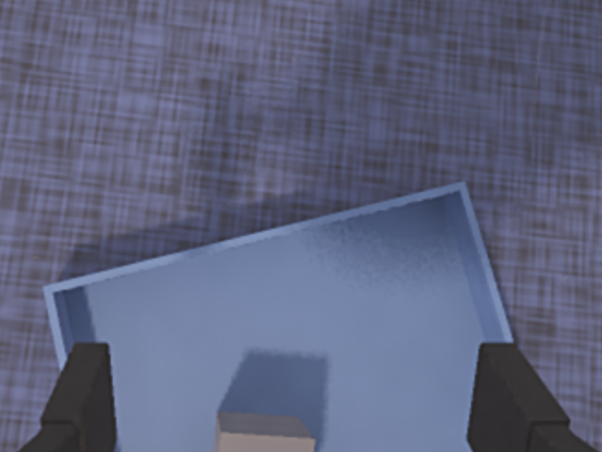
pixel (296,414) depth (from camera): 21.2 centimetres
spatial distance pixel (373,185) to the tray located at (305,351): 6.4 centimetres
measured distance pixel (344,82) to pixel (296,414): 11.9 centimetres
